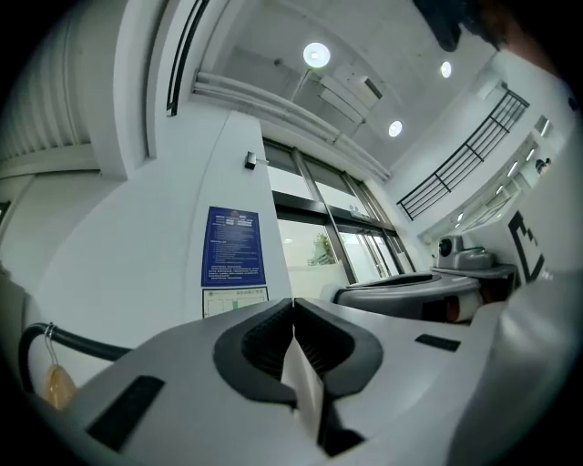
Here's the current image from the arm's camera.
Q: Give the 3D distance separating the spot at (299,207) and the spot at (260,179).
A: It's about 2.0 feet.
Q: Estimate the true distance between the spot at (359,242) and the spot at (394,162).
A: ~15.4 feet
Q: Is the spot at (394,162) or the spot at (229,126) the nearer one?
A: It's the spot at (229,126).
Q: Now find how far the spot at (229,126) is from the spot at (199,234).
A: About 5.3 feet, straight-line.
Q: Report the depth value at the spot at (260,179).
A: It's about 3.6 feet away.
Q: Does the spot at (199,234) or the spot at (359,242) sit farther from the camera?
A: The farther one is the spot at (359,242).
